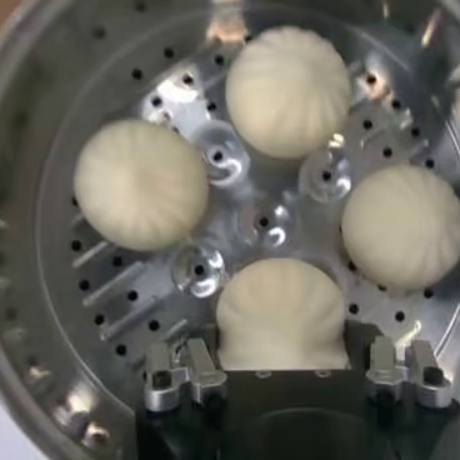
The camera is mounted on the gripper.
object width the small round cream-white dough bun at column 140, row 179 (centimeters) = 7.4
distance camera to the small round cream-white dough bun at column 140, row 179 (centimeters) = 21.8
